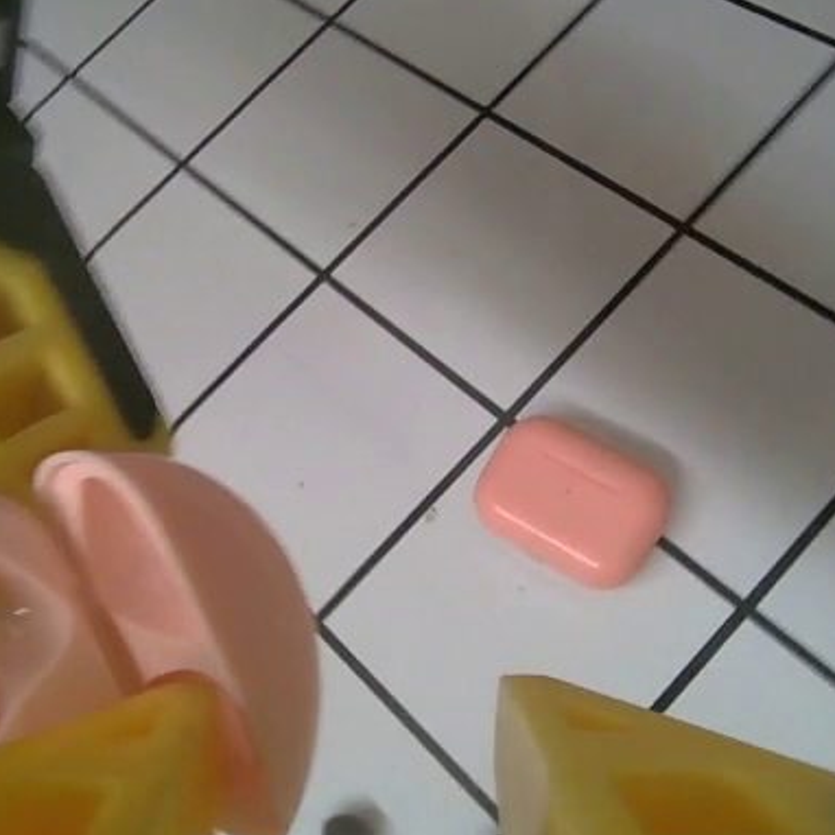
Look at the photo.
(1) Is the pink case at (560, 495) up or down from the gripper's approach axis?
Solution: Down.
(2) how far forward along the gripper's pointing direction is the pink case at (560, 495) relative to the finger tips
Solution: About 169 mm.
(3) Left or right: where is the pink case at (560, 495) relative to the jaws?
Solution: Right.
